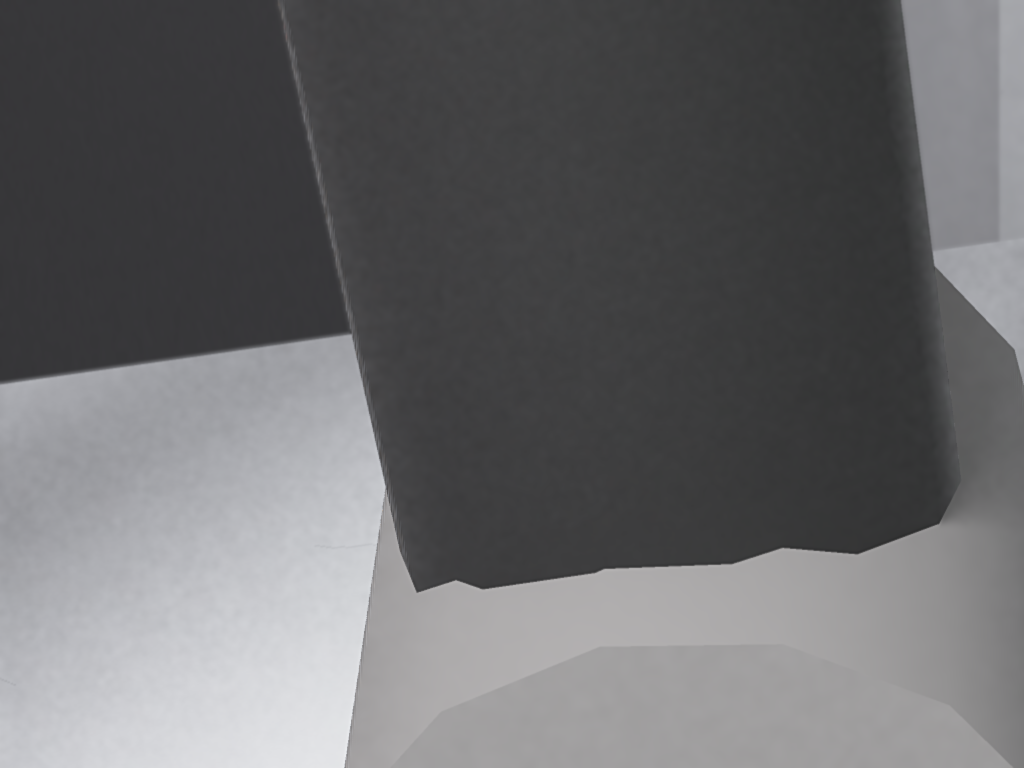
### Please tell me whether point (991, 347) or point (83, 131) is farther from the camera.
Point (83, 131)

### Please tell me whether point (346, 663) or point (485, 119) is farther from the camera.
Point (346, 663)

### Please tell me whether point (270, 205) or point (767, 600) is farther from the camera.
Point (270, 205)

### Find out if point (831, 27) is farther than 100 centimetres from the camera
Nope

### Estimate the distance that separates point (767, 600) and point (485, 119). A rough figure will do. Write numbers in words.
Seven centimetres

### Distance between point (991, 347) and point (270, 205) please
A rough figure will do. Write numbers in words.
One hundred sixty centimetres

### Tell me how far it is between point (346, 663) and point (831, 27). A rough figure will do. Write numbers in words.
Thirty centimetres

